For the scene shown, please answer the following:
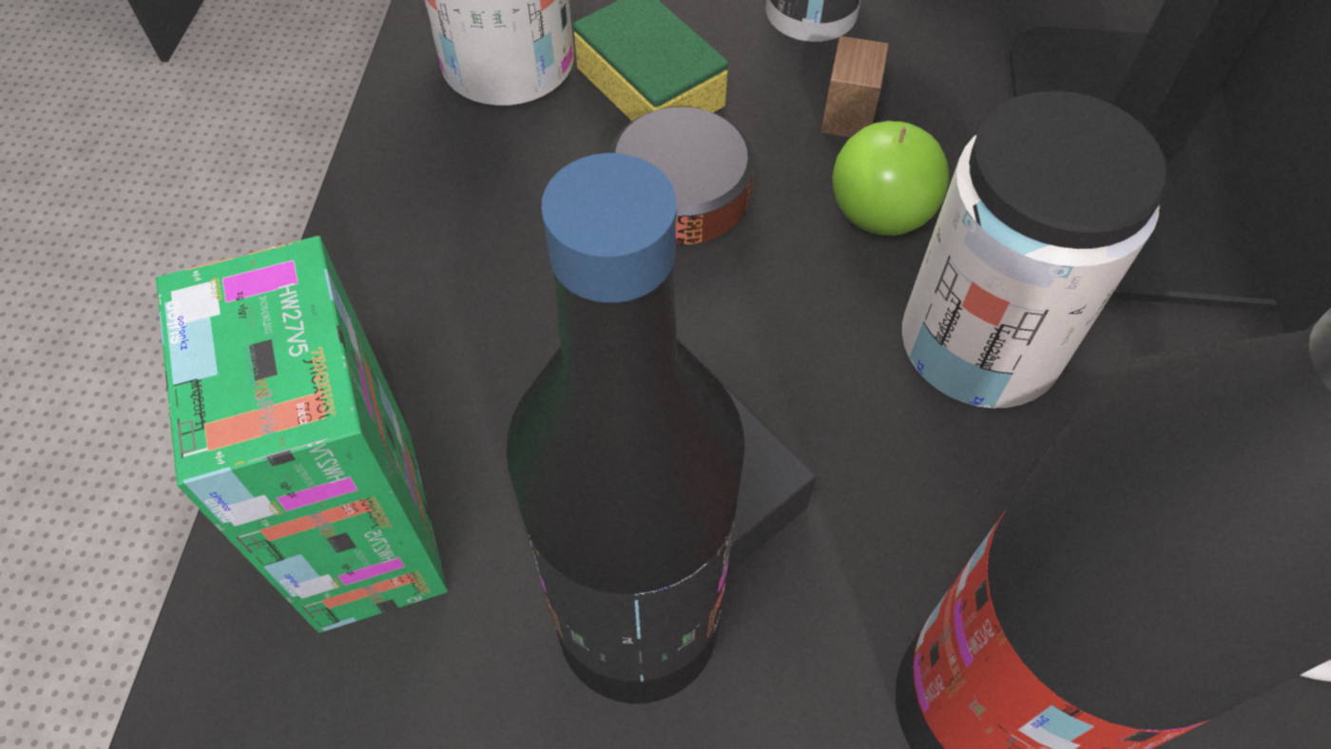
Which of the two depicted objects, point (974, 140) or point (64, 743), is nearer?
point (974, 140)

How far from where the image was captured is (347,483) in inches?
14.76

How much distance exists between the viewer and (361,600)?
1.525 feet

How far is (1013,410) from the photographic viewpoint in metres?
0.544

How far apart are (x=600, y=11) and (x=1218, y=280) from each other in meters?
0.405

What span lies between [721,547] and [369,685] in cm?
21.5

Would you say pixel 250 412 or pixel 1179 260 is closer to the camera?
pixel 250 412

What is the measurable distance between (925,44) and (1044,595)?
1.635 feet

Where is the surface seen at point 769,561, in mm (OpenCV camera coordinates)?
(51, 92, 499)

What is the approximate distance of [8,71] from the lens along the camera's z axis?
6.143ft

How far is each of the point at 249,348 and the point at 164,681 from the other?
0.199 metres

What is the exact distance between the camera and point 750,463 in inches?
19.05

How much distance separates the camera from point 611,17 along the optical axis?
64.9 cm

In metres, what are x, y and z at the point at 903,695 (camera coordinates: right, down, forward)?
(0.105, 0.142, 0.449)

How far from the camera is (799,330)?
0.570 m

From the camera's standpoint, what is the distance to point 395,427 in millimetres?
468

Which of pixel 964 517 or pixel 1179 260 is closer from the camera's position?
pixel 964 517
